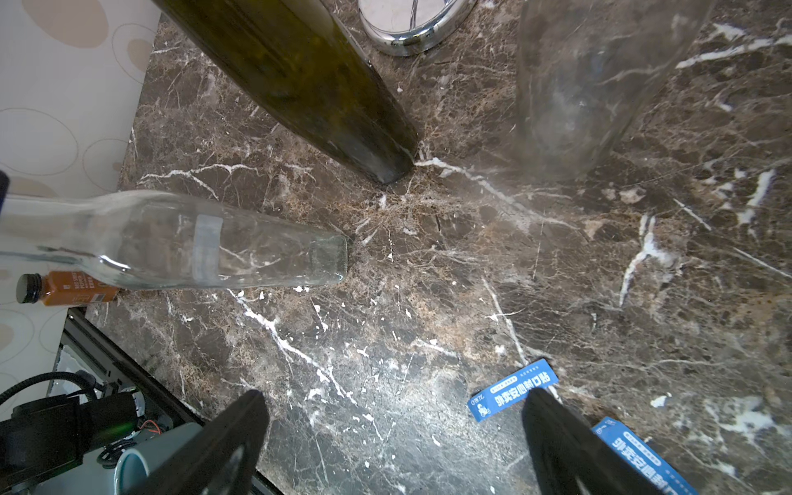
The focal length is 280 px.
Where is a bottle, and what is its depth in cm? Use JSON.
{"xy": [281, 47], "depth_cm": 14.3}
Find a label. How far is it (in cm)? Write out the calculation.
Pixel: (510, 390)
Edge pixels: (470, 410), (551, 369)
Size in the image = √((551 - 470)² + (410 - 369)²) = 91 px
Real size ≈ 7.8 cm
Depth = focal length × real size / size in the image = 280 × 7.8 / 91 = 24.0 cm
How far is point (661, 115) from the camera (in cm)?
22.0
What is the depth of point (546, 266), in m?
0.242
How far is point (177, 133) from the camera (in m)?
0.478
